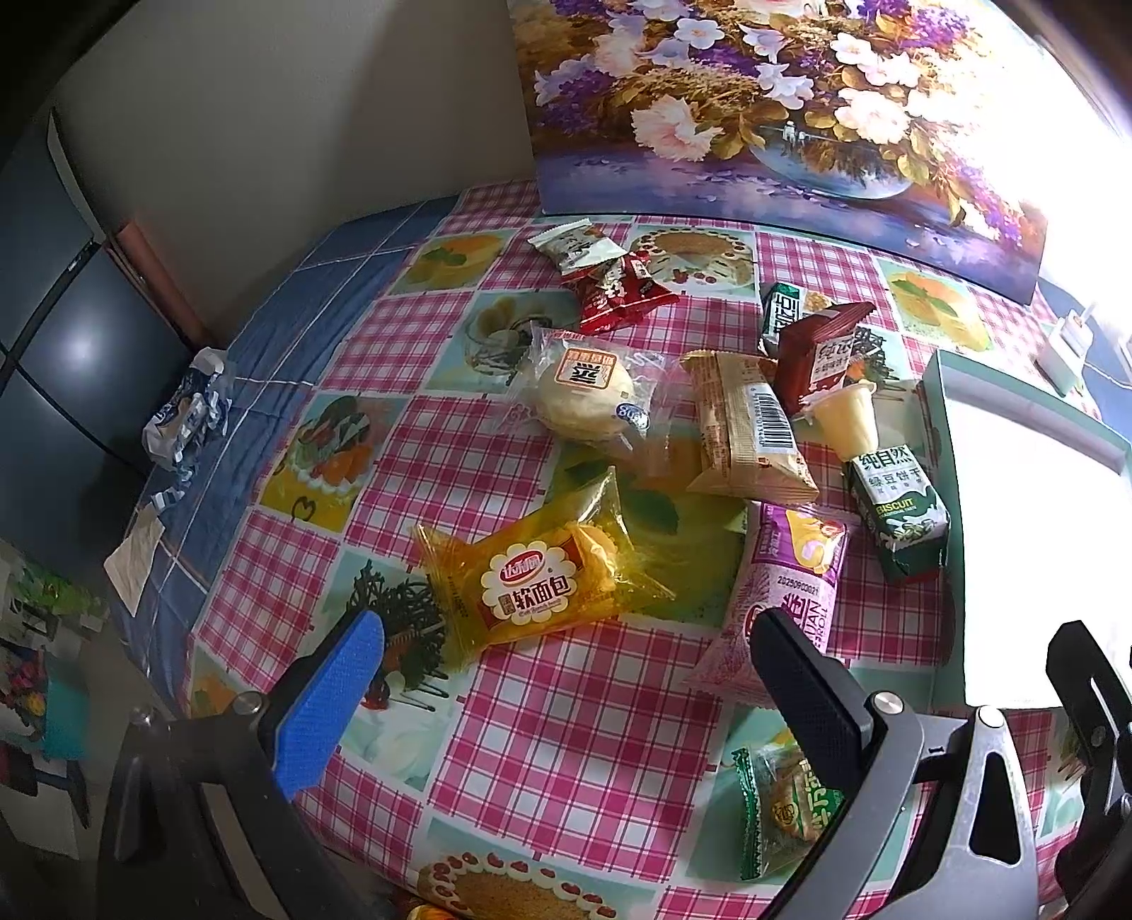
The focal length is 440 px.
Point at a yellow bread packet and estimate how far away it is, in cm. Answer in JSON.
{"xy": [559, 567], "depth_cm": 18.6}
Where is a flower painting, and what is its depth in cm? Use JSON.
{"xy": [760, 139], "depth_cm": 28.0}
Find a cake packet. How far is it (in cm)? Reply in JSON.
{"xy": [796, 550], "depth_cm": 17.0}
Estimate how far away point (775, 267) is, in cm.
31.1
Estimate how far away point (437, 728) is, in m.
0.193
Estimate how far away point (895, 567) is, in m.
0.155
